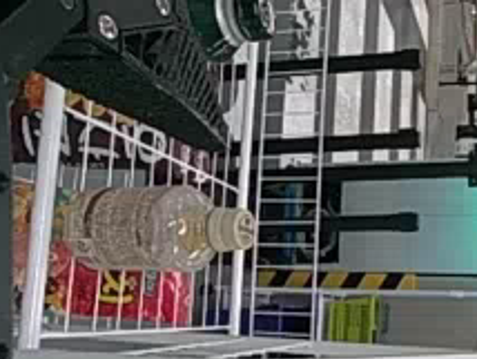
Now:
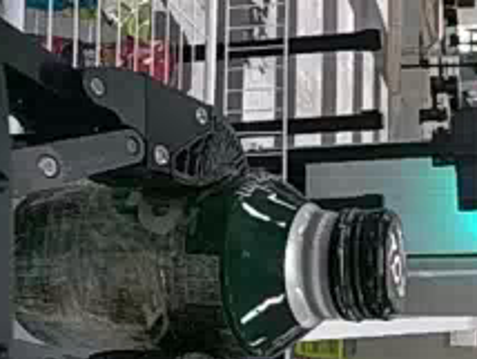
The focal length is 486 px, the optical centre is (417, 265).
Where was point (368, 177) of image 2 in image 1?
[404, 196]
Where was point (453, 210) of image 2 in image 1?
out of view
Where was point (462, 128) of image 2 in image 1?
out of view
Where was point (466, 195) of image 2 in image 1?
out of view
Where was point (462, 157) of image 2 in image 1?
out of view
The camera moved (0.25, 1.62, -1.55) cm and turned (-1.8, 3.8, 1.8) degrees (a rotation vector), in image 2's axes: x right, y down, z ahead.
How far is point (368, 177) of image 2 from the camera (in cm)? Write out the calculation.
Match in image 1: (404, 196)
Lens distortion: small
Without the rotation = (404, 196) rotated by (1.8, -3.8, -1.8) degrees = (369, 181)
Parallax in y = 181 - 177 = 4 px, too small to triangulate
Depth by eye ≈ 232.3 cm
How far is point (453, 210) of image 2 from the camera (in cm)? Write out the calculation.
Match in image 1: out of view, so can't triangulate
Depth by eye ≈ 224.7 cm
